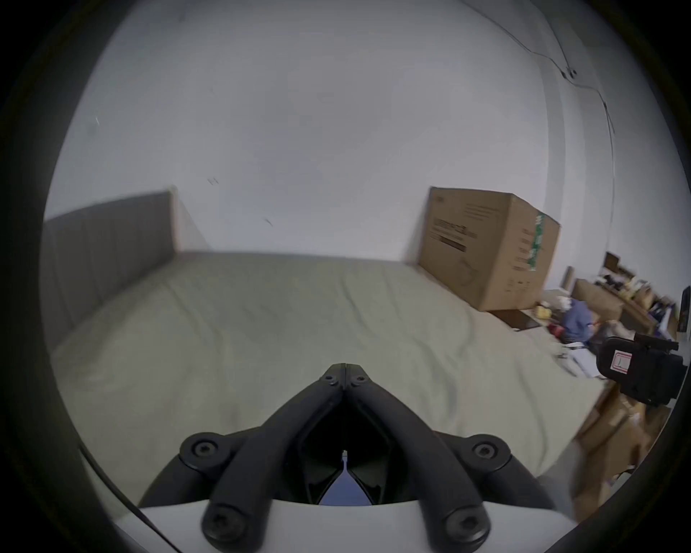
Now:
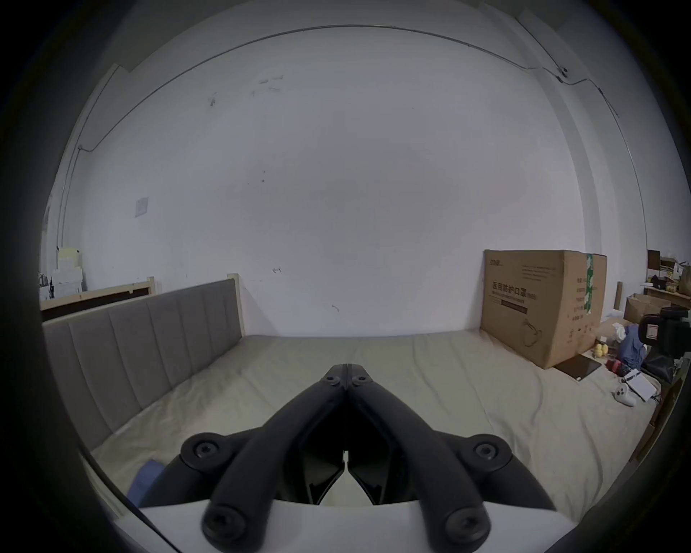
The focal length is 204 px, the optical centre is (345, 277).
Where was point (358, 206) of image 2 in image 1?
[305, 122]
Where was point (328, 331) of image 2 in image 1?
[260, 247]
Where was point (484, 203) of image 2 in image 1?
[440, 143]
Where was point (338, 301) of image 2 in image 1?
[271, 216]
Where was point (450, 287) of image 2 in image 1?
[390, 216]
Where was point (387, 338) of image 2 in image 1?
[318, 258]
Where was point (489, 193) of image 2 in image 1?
[448, 135]
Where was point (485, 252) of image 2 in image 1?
[431, 188]
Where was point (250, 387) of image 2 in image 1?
[170, 295]
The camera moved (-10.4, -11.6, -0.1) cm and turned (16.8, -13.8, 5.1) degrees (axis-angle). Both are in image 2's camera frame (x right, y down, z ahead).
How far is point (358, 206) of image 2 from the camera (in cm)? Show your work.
Match in image 1: (305, 122)
Lens distortion: too large to triangulate
Depth by eye ≈ 106.9 cm
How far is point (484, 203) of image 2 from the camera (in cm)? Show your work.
Match in image 1: (440, 143)
Lens distortion: too large to triangulate
Depth by eye ≈ 103.1 cm
